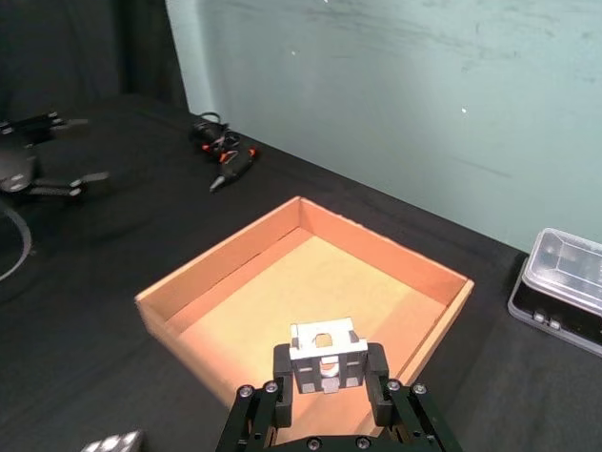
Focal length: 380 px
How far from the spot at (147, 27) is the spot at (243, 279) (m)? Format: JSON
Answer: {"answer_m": 0.782}
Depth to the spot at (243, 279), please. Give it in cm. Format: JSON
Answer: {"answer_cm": 37.1}
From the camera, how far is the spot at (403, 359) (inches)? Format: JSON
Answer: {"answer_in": 12.0}
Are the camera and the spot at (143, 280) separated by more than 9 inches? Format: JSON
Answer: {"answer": true}
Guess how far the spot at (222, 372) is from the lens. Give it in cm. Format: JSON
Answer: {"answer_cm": 29.0}
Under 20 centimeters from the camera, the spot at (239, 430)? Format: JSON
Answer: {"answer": true}
